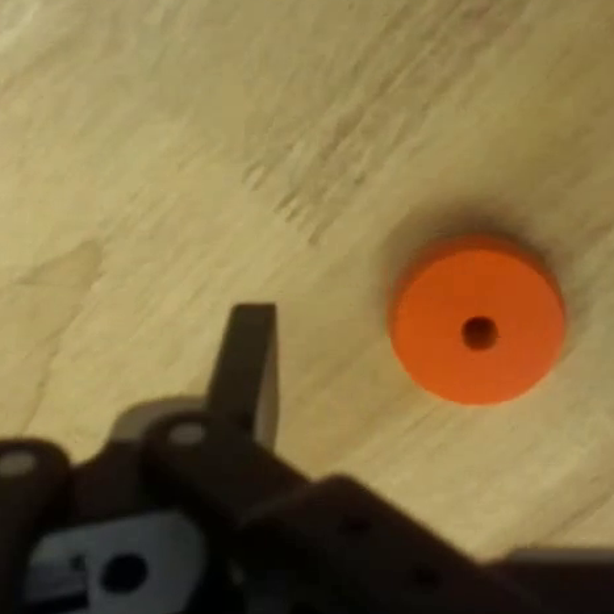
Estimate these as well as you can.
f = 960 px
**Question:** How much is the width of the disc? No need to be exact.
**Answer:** About 0.04 m.

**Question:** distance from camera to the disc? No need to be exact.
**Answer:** I'd estimate 0.20 m.

